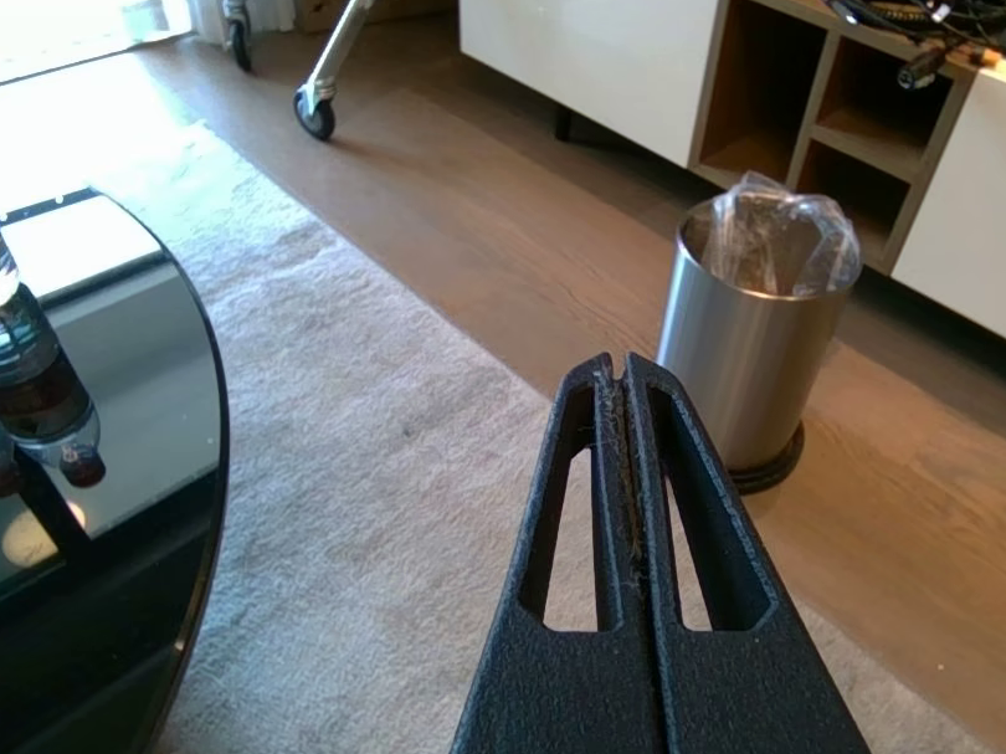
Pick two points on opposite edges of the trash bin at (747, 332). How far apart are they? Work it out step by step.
Actual size ≈ 18.1 cm
Opposite edges: (667, 307), (823, 357)
Size in pixels = √((823 - 667)² + (357 - 307)²) = 164 px
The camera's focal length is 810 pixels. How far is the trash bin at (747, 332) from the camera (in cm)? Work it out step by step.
Distance from the camera = focal length × actual size / size in pixels = 810 × 18.1 / 164 = 89.4 cm
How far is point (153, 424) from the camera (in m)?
0.486
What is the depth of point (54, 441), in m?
0.476
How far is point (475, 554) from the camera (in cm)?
95.1
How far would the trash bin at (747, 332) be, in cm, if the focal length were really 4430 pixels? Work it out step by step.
Distance from the camera = focal length × actual size / size in pixels = 4430 × 18.1 / 164 = 488.9 cm
